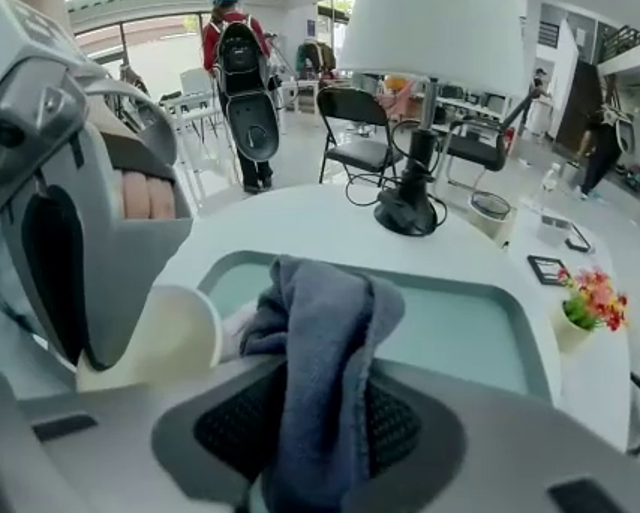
(1) Does the gap between the lens and the cloth located at <321, 324> exceed 3.8 cm?
Solution: yes
(2) Need depth of pixel <492, 228> from the camera. Give it in cm. Roughly is fine. Tell me briefly.
Solution: I'd say 108 cm.
(3) I'd like to know which is nearer the camera: pixel <372, 54> or pixel <477, 294>. Tell me briefly.
Solution: Pixel <372, 54>, I think.
(4) What is the depth value of pixel <406, 338> (cm)? Roughly is fine. Tell me briefly.
Solution: I'd estimate 20 cm.
